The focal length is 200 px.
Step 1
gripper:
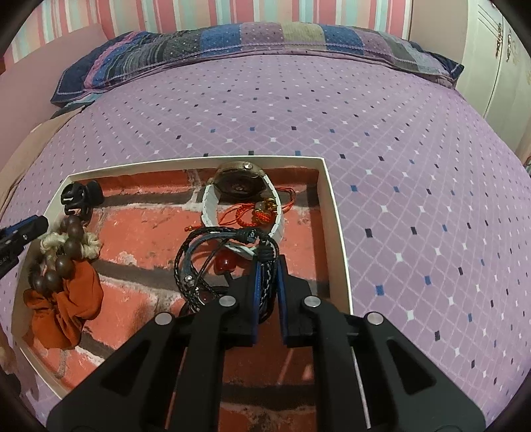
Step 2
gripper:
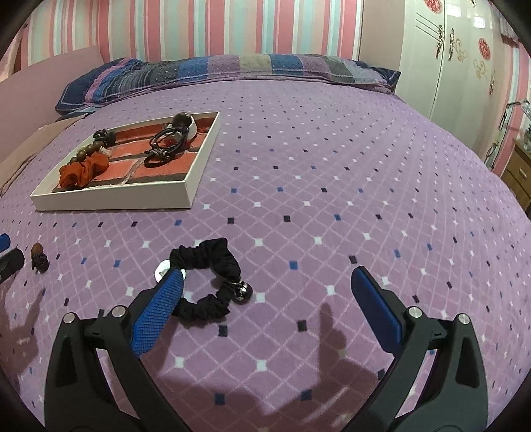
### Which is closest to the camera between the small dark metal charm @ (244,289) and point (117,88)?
the small dark metal charm @ (244,289)

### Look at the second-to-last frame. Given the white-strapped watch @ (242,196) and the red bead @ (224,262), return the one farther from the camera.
the white-strapped watch

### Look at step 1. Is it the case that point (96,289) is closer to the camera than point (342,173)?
yes

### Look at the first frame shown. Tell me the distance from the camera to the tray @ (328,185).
~14.8 cm

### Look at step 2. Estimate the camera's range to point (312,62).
~88.9 cm

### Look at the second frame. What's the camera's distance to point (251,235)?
~18.2 cm

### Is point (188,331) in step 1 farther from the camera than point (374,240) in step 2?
no

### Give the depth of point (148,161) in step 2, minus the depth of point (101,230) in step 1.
11.1 cm

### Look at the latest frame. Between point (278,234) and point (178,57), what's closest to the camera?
point (278,234)

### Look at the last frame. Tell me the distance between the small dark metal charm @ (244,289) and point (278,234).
~6.6 cm

